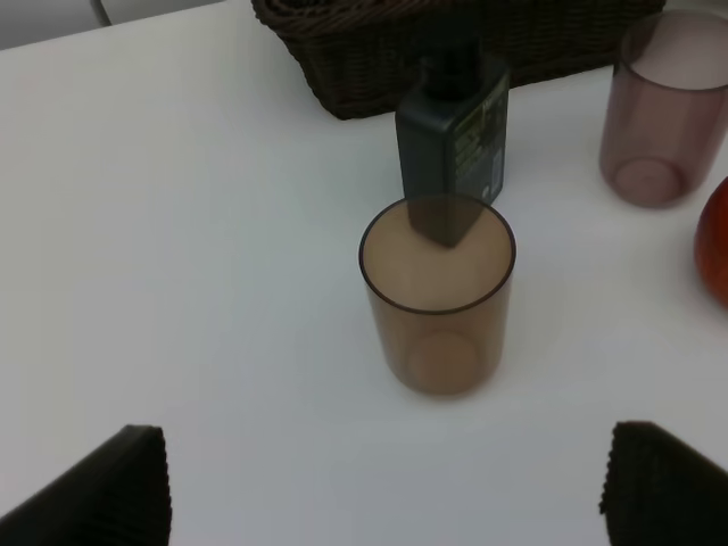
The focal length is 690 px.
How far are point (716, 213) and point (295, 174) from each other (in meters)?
0.271

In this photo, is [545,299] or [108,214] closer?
[545,299]

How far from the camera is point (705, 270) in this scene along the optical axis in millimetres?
373

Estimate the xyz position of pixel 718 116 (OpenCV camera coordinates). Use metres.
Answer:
(0.189, -0.081, 0.372)

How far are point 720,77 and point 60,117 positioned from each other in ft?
1.582

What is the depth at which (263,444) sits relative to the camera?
37.8 cm

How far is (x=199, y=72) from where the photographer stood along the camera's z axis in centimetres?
58.2

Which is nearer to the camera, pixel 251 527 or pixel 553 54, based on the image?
pixel 251 527

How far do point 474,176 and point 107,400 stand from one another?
0.253 meters

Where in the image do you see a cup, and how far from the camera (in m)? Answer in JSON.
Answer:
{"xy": [437, 295], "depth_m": 0.382}

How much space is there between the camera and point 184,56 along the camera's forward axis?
598mm

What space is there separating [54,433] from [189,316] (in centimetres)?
10.0

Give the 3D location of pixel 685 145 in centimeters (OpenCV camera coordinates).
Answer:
(17.9, -6.9, 38.9)

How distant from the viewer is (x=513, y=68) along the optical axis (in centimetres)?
50.4

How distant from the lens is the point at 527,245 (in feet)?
1.417

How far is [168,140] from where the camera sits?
1.762 ft

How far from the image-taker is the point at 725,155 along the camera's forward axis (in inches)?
17.79

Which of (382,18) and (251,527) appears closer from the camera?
(251,527)
